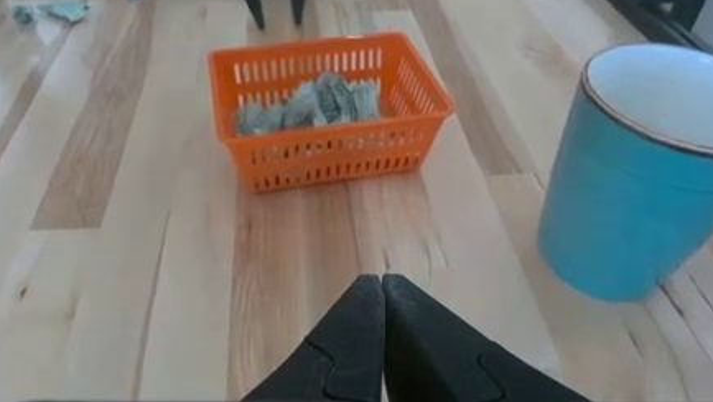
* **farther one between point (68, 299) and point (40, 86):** point (40, 86)
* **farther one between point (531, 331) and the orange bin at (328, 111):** the orange bin at (328, 111)
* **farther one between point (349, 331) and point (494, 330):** point (494, 330)
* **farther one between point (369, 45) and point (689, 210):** point (369, 45)
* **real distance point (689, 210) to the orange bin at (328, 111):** 23.2 cm
